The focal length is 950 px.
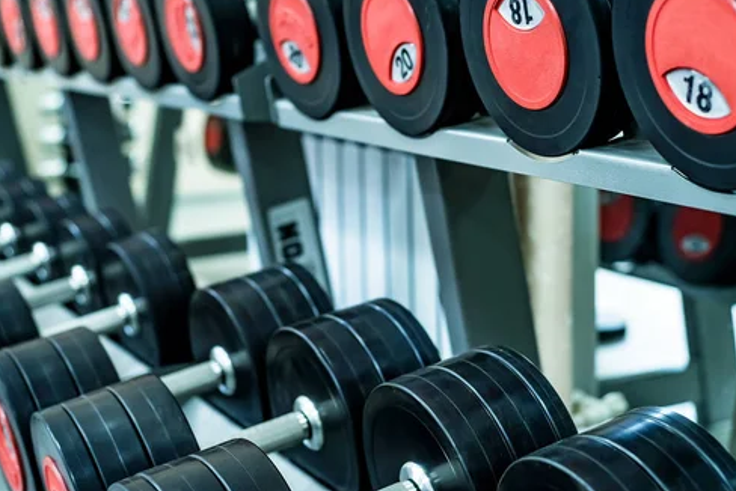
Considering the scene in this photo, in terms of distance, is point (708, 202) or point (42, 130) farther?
point (42, 130)

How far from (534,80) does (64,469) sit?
57 centimetres

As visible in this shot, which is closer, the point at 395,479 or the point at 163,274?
the point at 395,479

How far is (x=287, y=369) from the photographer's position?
1089 mm

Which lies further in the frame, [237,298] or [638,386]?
[638,386]

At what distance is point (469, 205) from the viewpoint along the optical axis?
3.43ft

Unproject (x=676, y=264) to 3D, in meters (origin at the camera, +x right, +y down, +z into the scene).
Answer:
(0.60, 0.04, 1.85)

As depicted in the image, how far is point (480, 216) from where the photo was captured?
105cm

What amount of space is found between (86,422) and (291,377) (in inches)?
9.5

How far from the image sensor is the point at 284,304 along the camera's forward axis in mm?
1189

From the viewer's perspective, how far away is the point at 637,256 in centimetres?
201

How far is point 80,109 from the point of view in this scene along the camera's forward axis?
1.95 meters

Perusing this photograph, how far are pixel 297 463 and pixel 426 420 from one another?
366 mm

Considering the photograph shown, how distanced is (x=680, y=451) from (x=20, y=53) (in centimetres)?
162

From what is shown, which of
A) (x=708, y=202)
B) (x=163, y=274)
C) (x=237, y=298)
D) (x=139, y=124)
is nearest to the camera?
(x=708, y=202)

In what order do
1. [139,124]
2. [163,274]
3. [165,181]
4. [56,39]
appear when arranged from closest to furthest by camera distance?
[163,274]
[56,39]
[165,181]
[139,124]

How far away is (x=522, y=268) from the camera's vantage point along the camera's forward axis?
3.56 ft

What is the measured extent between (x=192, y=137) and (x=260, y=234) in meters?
2.77

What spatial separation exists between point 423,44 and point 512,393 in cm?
33

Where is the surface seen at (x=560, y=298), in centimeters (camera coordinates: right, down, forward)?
(29, 8, 145)

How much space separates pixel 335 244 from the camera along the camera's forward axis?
5.55ft

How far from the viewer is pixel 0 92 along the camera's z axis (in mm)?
2495

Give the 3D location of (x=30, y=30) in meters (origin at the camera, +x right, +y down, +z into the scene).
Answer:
(-0.64, -0.41, 1.80)
